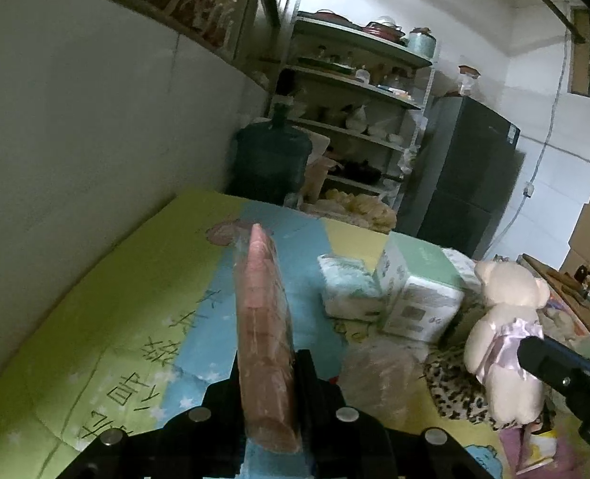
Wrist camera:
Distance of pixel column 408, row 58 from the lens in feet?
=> 5.7 ft
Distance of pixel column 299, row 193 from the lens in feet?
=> 3.5 ft
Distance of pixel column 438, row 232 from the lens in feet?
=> 6.5 ft
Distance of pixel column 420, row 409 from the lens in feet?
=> 0.6 ft
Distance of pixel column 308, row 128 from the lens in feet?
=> 6.7 ft
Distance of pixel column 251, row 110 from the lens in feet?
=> 3.8 ft
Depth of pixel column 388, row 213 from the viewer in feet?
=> 4.3 ft
